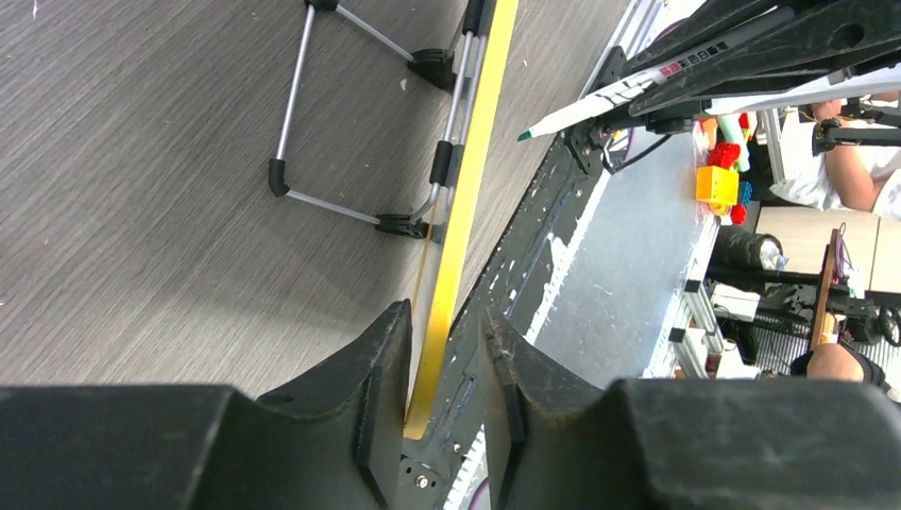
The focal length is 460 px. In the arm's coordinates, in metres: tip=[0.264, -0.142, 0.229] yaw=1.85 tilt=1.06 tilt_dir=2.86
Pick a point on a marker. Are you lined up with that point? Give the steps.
Marker: pixel (617, 95)
Spot straight below the gripper: (223, 276)
Offset right in the picture ≈ 0.097 m
Offset up in the picture ≈ 0.089 m
Picture right, in the arm's axes = (cos(yaw), sin(yaw)) = (cos(1.85), sin(1.85)) = (-0.276, 0.961)
Picture up, in the arm's axes = (-sin(yaw), cos(yaw)) = (-0.961, -0.276)
Move = offset right * picture right + offset up * picture up = 0.097 * (-0.276, 0.961) + 0.089 * (-0.961, -0.276) = (-0.112, 0.069) m
Target = tip + move = (0.264, -0.142) + (-0.112, 0.069) = (0.152, -0.073) m
Distance to move = sqrt((-0.112)^2 + 0.069^2) = 0.132 m
Lined up (within 0.02 m)? 0.132 >= 0.02, so no
